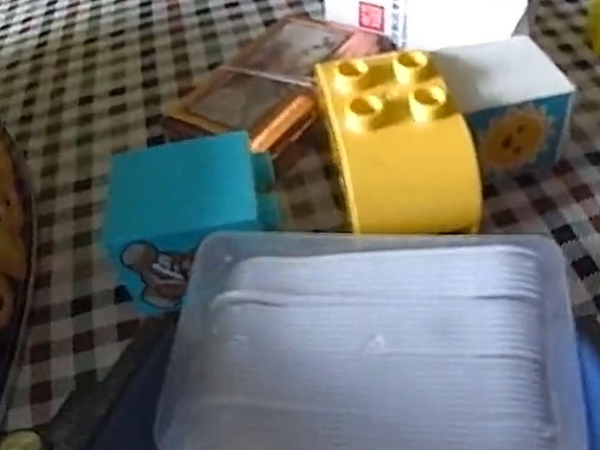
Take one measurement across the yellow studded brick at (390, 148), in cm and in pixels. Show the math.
Real size ~ 3.3 cm
Endpoints: (335, 162), (469, 129)
Size in pixels = sqrt((469 - 335)**2 + (162 - 129)**2) = 138 px
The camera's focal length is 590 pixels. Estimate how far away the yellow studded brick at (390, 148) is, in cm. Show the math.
Distance from the camera = focal length * real size / size in pixels = 590 * 3.3 / 138 = 14.1 cm
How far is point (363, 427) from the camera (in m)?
0.095
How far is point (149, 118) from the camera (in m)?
0.207
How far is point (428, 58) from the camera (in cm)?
15.6
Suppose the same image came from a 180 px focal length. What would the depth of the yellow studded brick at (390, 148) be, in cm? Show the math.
Distance from the camera = focal length * real size / size in pixels = 180 * 3.3 / 138 = 4.3 cm
